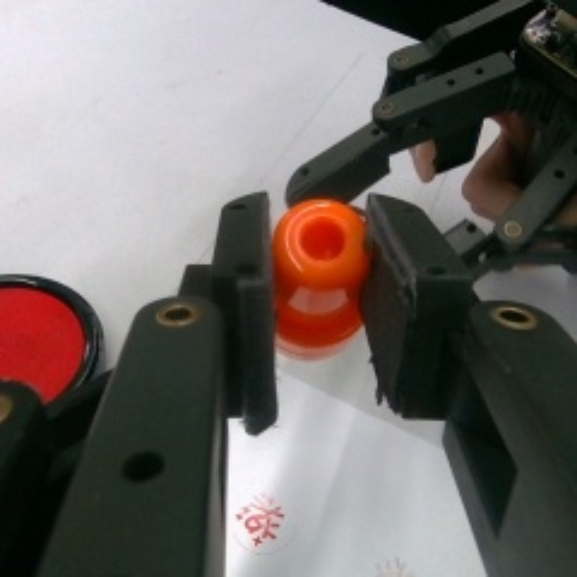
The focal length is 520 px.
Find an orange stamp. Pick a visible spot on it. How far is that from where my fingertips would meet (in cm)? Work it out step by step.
Where the fingertips would meet: pixel (304, 266), depth ~ 10.8 cm
Orange stamp: pixel (320, 277), depth ~ 10.0 cm
Forward = object depth - fingertip depth = 10.0 - 10.8 = -0.8 cm
Right of the fingertips ~ 0.3 cm
Down from the fingertips ~ 0.3 cm
Straight-line distance = sqrt(forward**2 + right**2 + down**2) = sqrt((-0.8)**2 + 0.3**2 + 0.3**2) = 0.9 cm
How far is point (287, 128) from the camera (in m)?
0.322
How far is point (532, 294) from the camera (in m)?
0.278
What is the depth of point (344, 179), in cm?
17.7
